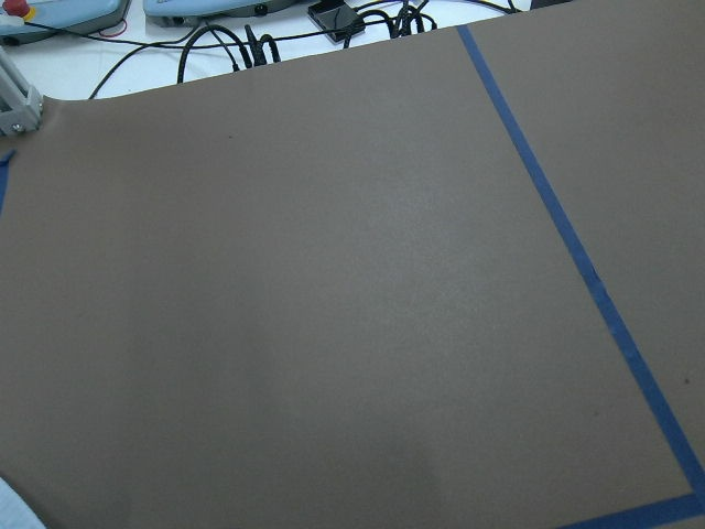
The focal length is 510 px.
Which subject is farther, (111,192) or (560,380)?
(111,192)

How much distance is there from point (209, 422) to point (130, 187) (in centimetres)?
20.0

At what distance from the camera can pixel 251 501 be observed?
0.863 feet

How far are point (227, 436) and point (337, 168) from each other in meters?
0.20

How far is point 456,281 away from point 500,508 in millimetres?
131

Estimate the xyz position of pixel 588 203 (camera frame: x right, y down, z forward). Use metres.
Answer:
(0.160, -0.041, 0.347)

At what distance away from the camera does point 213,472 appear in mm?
274

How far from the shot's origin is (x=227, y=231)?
1.180 feet

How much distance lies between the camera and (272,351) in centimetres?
30.8

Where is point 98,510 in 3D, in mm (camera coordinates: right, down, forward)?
(-135, 132, 269)

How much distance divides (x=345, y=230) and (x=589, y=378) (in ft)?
0.58

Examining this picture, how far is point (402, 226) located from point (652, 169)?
0.18 meters

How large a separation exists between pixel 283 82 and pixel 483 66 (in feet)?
0.56

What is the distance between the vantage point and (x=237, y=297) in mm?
331

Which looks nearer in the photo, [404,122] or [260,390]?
[260,390]

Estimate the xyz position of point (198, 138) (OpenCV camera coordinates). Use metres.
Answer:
(-0.125, -0.101, 0.411)

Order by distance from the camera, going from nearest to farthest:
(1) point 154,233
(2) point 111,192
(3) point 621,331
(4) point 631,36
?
(3) point 621,331, (1) point 154,233, (2) point 111,192, (4) point 631,36

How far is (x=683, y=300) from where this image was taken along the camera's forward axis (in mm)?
304

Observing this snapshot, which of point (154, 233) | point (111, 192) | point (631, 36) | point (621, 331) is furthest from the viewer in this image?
point (631, 36)

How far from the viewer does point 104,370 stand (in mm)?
312

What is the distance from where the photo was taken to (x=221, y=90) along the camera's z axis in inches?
17.26

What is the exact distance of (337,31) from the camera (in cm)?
62.9

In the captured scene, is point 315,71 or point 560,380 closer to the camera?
point 560,380
